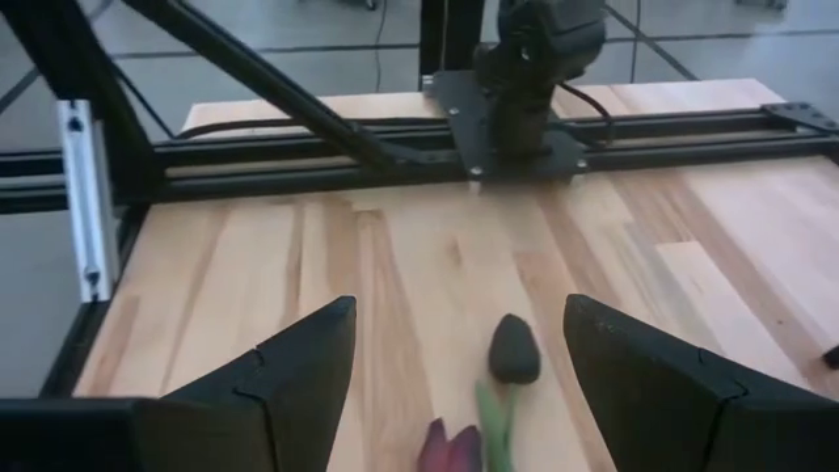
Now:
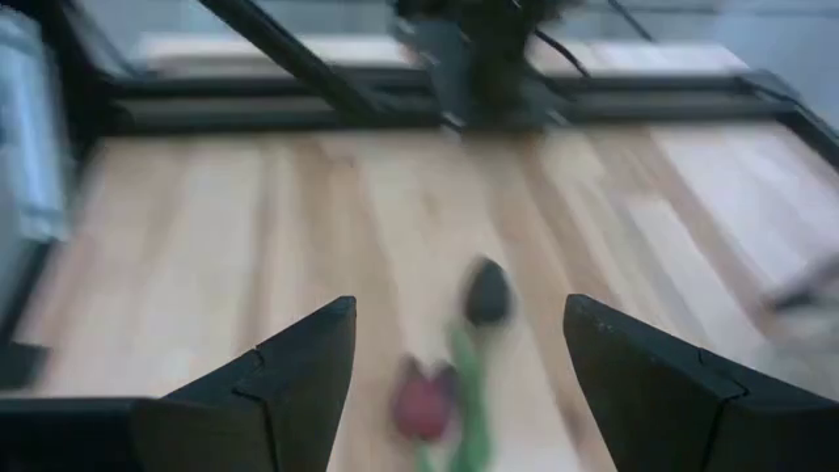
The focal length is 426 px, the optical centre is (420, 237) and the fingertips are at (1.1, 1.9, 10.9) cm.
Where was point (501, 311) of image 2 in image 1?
[527, 366]
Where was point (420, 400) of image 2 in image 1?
[444, 461]
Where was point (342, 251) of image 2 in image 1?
[369, 306]
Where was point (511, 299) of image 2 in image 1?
[539, 355]
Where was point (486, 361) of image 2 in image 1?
[514, 422]
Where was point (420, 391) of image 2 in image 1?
[445, 452]
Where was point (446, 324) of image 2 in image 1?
[474, 386]
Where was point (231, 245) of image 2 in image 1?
[262, 305]
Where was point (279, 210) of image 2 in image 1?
[307, 267]
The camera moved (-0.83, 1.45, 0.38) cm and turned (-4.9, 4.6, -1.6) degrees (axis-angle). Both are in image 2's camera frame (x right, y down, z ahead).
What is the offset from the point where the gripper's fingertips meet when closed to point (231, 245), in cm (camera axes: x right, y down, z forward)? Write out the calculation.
Match in image 1: (262, 305)
Lens distortion: small
Corrected for the turn = (262, 305) rotated by (4.9, -4.6, 1.6) degrees = (222, 265)
Parallax in y = 265 − 245 = 20 px
Pixels from centre = 265 − 237 = 28 px
Depth = (focal length × move down − pixels from centre × move ahead) ÷ parallax = (426 × 1.45 − 28 × 0.38) ÷ 20 = (617.7 − 10.64) ÷ 20 = 607.06 ÷ 20 = 30.4 cm
Right of the camera = (x − centre x) × depth ÷ focal length = (231 − 420) × 30.4 ÷ 426 = -13.5 cm
Down from the camera = (y − centre y) × depth ÷ focal length = (245 − 237) × 30.4 ÷ 426 = 0.6 cm
From the fingertips = (right, down, depth) − fingertips = (-13.5, 0.6, 30.4) − (1.1, 1.9, 10.9) = (-14.6, -1.3, 19.5) cm
Is that point where the fingertips would close? no
